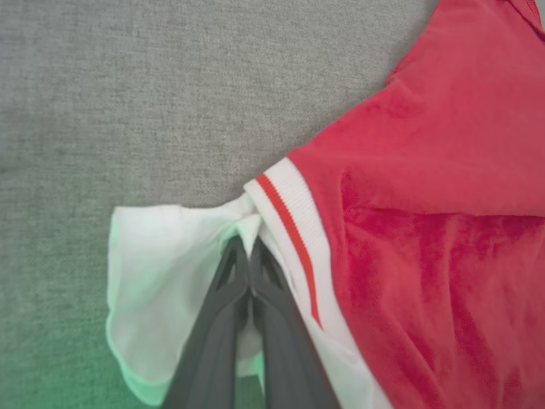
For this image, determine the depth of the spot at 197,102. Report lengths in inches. It's about 4.6 inches away.
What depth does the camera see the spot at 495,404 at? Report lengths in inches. About 5.3 inches from the camera.
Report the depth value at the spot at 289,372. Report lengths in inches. The depth is 2.3 inches.
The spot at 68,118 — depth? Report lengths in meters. Its depth is about 0.100 meters.
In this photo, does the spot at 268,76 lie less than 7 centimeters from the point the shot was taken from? No.
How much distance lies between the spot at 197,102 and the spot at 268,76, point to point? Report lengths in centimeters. Around 3.6 centimeters.
